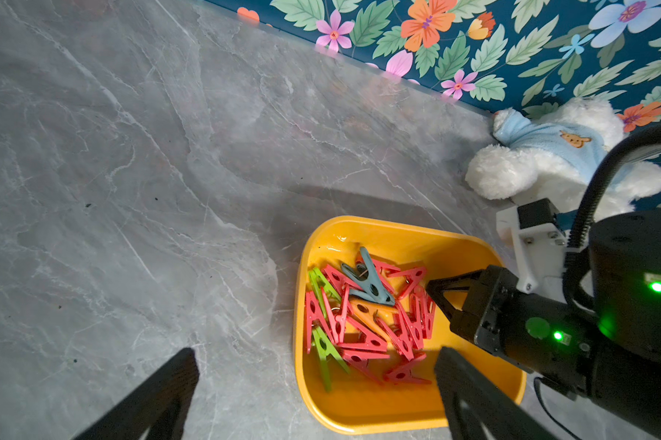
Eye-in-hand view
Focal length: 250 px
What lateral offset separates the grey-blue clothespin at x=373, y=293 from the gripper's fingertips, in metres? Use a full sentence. Compared with the fingertips, the grey-blue clothespin at x=373, y=293 sits off to the side by 0.057 m right.
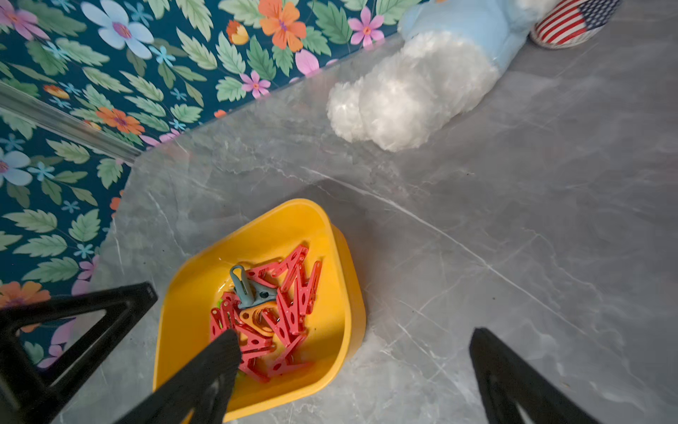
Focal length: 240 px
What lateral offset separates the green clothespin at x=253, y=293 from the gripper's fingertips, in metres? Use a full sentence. Compared with the fingertips, the green clothespin at x=253, y=293 sits off to the side by 0.121 m left.
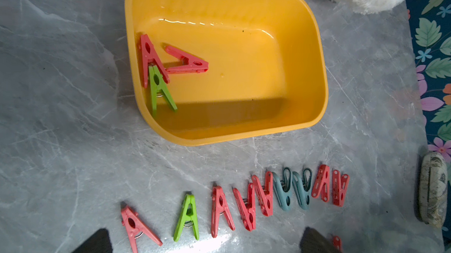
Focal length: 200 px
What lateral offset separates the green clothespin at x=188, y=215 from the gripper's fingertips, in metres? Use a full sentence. Compared with the fingertips, the green clothespin at x=188, y=215 sits off to the side by 0.025 m left.
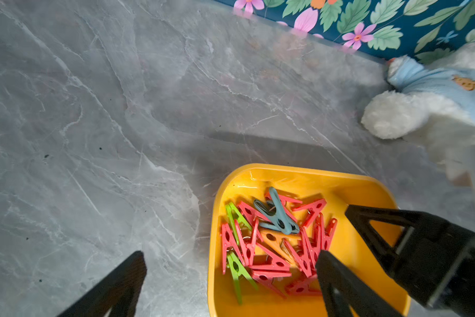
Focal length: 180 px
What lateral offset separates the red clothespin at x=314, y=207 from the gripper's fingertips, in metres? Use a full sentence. Compared with the fingertips, the red clothespin at x=314, y=207 sits off to the side by 0.116 m right.
